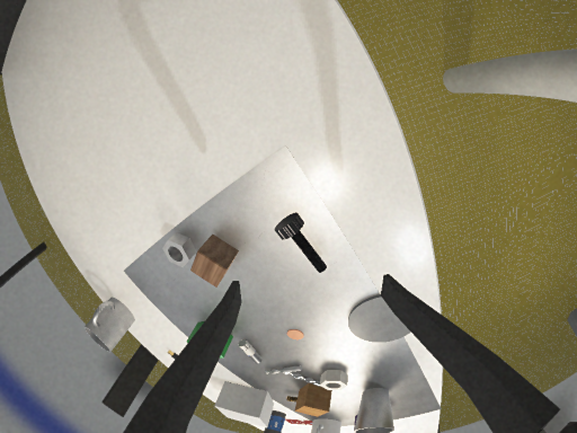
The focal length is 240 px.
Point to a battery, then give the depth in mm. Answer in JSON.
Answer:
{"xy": [250, 351], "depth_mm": 313}

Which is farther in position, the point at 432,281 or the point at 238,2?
the point at 432,281

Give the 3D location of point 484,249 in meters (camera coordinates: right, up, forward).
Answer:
(0.904, -0.154, 0.843)

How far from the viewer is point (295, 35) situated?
140mm

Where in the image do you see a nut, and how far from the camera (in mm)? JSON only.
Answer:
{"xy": [183, 245], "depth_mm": 235}

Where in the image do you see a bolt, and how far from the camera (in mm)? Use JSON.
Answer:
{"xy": [291, 230], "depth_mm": 189}

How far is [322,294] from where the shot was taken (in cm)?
24.4

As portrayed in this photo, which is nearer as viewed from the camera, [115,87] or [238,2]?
[238,2]

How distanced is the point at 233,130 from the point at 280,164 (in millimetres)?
48

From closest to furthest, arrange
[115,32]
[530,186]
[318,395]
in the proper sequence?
[115,32] < [318,395] < [530,186]

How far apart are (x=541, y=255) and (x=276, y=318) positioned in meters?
1.464

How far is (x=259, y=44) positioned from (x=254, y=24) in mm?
19

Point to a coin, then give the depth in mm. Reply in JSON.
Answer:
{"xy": [295, 334], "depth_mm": 283}

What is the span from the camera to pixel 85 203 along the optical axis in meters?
0.275

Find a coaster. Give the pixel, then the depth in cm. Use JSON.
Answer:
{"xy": [375, 321], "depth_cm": 24.3}

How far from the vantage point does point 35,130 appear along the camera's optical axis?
0.240 m

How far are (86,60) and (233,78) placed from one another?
21.7 cm

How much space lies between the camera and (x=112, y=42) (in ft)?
0.521

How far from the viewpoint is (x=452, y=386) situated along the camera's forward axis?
141.8cm

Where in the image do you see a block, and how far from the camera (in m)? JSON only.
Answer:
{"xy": [213, 259], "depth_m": 0.212}

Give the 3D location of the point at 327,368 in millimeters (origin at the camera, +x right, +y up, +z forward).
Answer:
(60, -234, 316)

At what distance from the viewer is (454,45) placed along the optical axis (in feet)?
1.761

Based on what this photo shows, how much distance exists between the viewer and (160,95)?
0.592 feet
